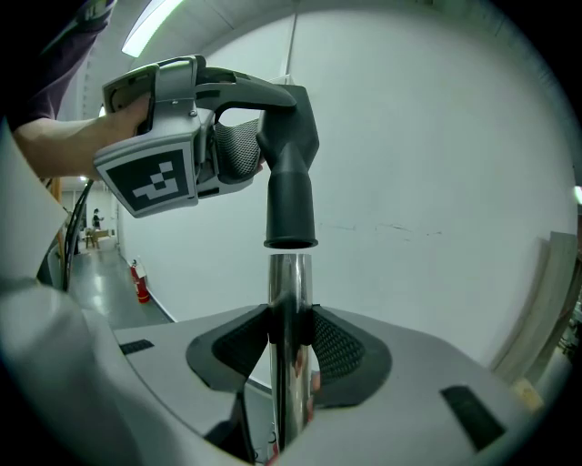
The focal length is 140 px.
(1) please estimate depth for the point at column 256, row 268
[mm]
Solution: 406 millimetres.
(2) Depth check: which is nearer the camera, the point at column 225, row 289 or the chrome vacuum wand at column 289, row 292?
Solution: The chrome vacuum wand at column 289, row 292.
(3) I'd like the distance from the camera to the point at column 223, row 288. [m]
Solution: 0.461 metres.
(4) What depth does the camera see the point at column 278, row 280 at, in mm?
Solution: 95 millimetres.
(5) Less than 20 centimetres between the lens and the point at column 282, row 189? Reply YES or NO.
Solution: YES.
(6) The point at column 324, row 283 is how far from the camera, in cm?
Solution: 35.1 centimetres.
